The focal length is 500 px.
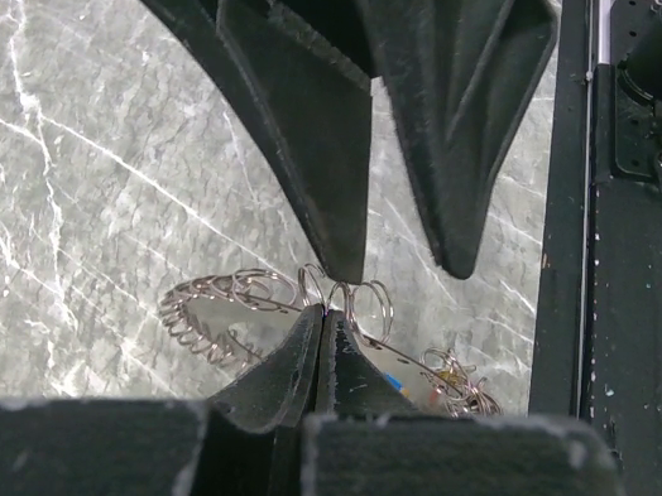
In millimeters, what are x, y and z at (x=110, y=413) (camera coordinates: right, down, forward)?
(-15, 11, 34)

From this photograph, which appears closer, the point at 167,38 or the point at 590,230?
the point at 590,230

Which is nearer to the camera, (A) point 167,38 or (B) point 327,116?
(B) point 327,116

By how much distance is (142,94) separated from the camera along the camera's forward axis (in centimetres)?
42.6

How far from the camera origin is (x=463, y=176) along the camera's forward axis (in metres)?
0.12

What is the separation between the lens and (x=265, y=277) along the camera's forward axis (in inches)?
13.58

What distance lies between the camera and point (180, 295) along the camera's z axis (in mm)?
340

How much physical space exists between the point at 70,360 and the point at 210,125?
0.675ft

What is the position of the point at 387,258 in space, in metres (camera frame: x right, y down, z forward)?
(0.040, 0.007, 0.351)

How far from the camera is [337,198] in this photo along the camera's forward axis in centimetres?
15.6

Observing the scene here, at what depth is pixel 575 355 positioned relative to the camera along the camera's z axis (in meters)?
0.32

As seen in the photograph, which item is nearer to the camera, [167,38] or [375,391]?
[375,391]

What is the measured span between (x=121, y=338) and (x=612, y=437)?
1.047 feet

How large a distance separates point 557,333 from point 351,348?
0.27 m

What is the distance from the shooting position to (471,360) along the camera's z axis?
31.7cm

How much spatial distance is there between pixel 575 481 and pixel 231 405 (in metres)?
0.06

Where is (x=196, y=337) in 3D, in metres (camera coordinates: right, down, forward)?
(-0.089, 0.060, 0.330)

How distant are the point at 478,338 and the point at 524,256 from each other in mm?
72

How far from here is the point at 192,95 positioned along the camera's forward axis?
1.389ft

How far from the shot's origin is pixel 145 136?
40.5 centimetres

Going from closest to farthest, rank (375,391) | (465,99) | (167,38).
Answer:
(375,391) < (465,99) < (167,38)

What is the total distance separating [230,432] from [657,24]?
446 mm

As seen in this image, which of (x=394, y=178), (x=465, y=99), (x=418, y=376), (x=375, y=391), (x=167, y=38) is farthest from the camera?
(x=167, y=38)
